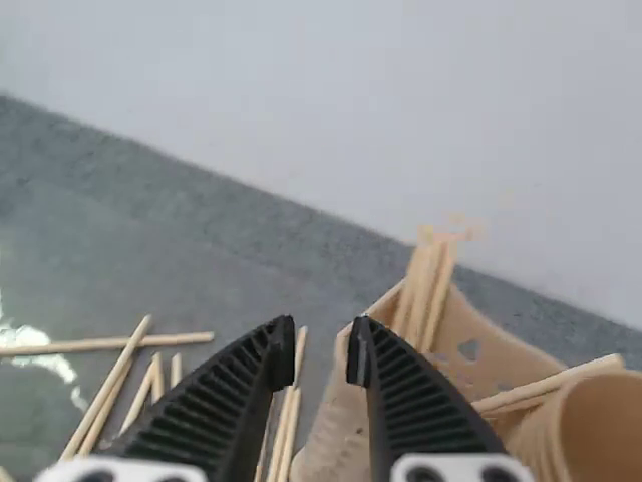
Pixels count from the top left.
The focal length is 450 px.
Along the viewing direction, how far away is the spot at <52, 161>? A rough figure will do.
approximately 427 mm
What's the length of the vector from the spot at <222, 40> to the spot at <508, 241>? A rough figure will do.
approximately 327 mm
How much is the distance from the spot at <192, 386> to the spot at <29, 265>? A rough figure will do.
approximately 322 mm
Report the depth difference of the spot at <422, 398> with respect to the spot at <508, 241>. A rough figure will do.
approximately -347 mm
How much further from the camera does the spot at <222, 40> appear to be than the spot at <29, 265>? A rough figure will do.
approximately 62 mm
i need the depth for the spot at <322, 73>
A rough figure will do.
approximately 397 mm
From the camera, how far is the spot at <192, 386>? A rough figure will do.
approximately 94 mm
